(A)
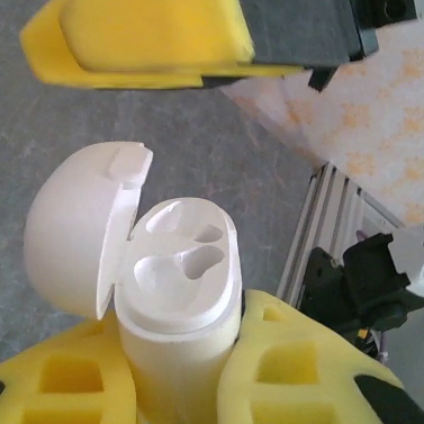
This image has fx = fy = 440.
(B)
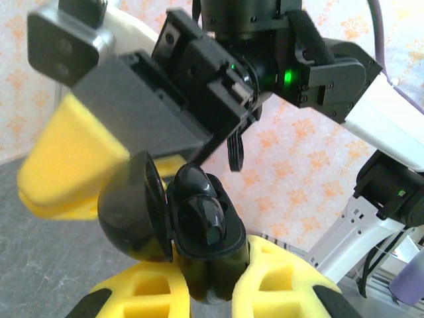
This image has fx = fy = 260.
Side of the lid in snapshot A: left.
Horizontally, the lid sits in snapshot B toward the left.
